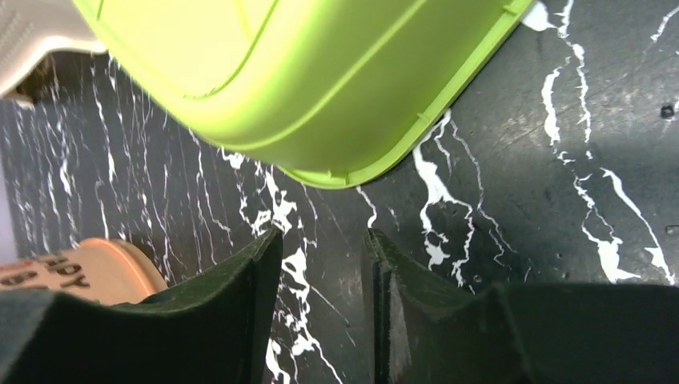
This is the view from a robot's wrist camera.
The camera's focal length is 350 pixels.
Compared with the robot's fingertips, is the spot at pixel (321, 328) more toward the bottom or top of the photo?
bottom
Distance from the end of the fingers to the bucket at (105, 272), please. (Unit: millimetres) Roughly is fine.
230
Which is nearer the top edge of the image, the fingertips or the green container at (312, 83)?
the green container at (312, 83)
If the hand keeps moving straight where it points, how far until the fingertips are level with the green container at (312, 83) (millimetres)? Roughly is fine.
17
